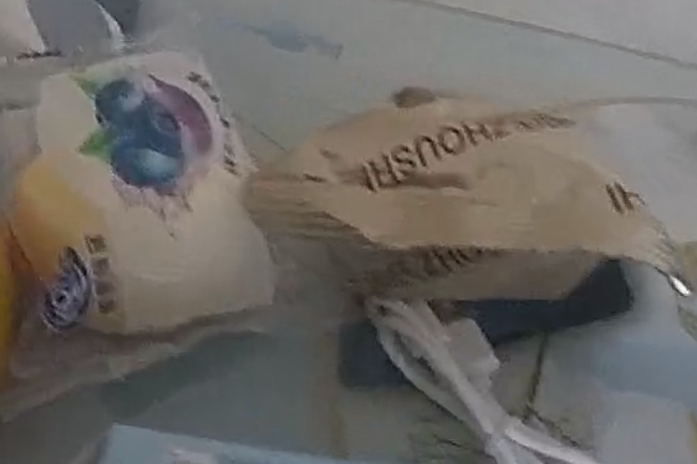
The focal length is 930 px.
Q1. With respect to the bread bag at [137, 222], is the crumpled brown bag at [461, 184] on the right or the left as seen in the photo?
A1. Right.

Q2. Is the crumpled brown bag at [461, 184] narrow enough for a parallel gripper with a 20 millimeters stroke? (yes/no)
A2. No.

